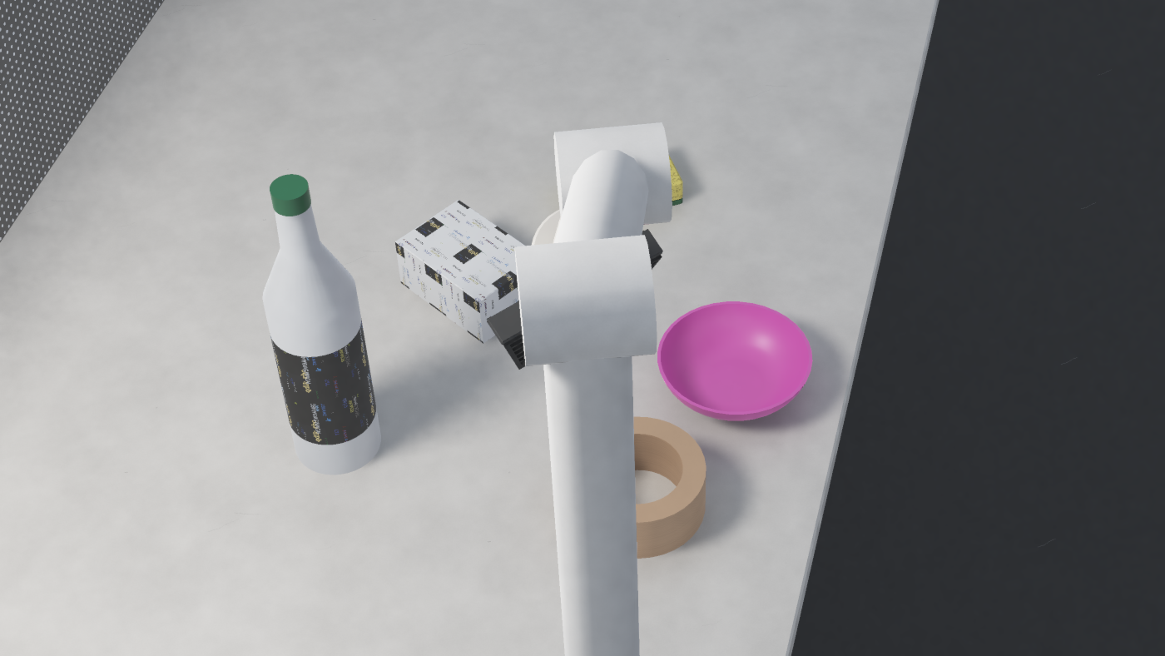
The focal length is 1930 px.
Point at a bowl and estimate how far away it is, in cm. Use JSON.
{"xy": [734, 360], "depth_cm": 175.1}
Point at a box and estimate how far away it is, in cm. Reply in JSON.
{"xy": [461, 267], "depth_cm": 177.3}
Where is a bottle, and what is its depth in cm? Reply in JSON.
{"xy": [318, 341], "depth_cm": 156.0}
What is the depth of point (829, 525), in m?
2.54
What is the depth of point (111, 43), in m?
2.06
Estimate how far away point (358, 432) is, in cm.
165.3
